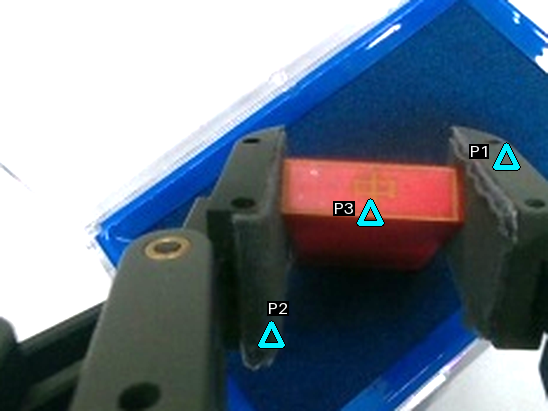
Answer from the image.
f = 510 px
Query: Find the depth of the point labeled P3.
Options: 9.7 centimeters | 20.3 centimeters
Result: 9.7 centimeters
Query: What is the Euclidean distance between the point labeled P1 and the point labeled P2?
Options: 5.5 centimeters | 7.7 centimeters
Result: 5.5 centimeters
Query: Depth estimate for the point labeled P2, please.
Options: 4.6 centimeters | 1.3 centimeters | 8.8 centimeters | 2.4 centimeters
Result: 8.8 centimeters
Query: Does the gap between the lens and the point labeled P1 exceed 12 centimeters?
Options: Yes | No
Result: No
